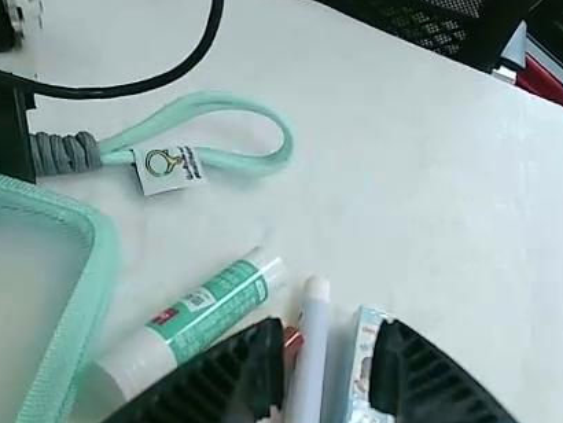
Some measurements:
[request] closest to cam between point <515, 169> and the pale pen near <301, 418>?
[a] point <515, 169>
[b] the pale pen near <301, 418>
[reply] b
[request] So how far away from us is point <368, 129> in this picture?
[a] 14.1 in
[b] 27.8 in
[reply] a
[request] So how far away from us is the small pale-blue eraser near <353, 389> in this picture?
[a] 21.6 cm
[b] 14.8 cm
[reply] a
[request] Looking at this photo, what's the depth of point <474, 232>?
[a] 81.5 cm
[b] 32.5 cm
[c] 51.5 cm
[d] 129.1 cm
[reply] b
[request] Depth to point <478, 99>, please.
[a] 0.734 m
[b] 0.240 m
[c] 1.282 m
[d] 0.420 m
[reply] d
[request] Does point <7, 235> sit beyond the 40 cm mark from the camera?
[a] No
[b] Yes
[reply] a
